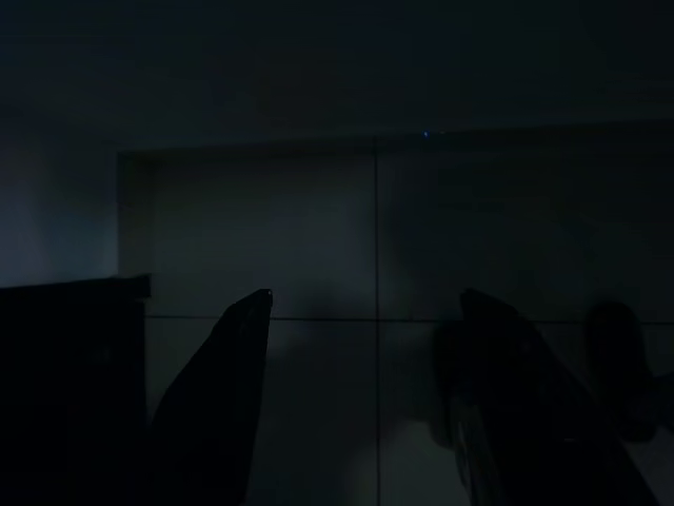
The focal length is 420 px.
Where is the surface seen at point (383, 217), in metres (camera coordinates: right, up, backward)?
(0.072, 0.056, -0.659)

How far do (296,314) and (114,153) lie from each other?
1.198 feet

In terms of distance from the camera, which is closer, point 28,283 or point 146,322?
point 28,283

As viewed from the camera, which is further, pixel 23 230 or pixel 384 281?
pixel 384 281

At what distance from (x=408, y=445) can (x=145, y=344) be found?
1.568ft

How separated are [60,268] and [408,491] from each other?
0.60 m

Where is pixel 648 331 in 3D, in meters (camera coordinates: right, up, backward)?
(0.445, -0.111, -0.600)

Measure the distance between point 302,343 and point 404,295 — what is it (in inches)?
7.13

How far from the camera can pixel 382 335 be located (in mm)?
662

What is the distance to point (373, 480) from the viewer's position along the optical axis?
0.67m

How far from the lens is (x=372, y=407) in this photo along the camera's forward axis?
2.183 feet

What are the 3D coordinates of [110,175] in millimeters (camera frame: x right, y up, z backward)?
(-331, 114, -610)

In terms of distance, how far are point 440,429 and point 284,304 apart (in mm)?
312

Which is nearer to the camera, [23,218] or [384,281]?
[23,218]

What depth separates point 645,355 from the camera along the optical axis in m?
0.60

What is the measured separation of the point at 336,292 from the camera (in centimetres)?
67.4

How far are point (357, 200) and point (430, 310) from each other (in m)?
0.20

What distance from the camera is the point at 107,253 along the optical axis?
60.9 cm

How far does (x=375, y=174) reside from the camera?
0.66 meters

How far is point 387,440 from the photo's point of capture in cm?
66.2

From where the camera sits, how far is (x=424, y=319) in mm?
650
